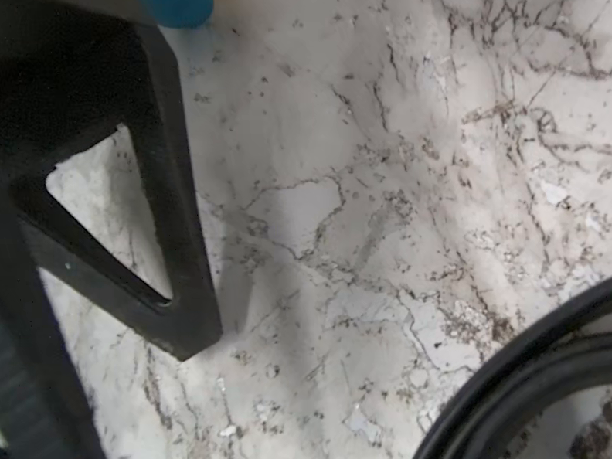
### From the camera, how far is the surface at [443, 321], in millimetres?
139 mm

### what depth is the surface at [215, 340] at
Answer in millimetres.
146 mm

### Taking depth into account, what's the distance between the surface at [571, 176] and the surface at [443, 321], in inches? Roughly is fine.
2 in

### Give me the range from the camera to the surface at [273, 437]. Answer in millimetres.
150 mm

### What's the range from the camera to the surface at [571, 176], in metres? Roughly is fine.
0.13 m

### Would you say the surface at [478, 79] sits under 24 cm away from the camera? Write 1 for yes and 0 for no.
1

